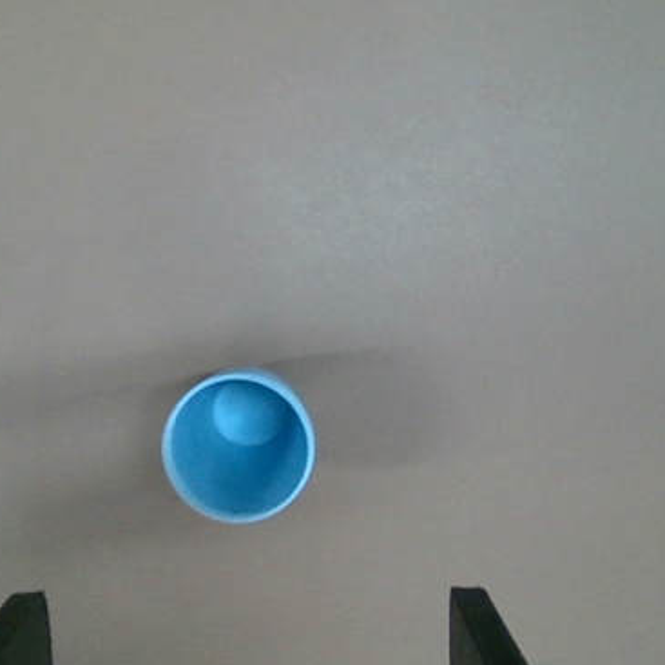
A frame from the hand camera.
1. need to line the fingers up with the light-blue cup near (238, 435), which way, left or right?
left
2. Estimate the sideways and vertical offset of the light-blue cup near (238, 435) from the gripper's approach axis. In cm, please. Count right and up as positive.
(-2.5, -3.2)
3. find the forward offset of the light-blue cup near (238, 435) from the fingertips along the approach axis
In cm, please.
29.9
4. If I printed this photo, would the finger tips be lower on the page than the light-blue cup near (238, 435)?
yes
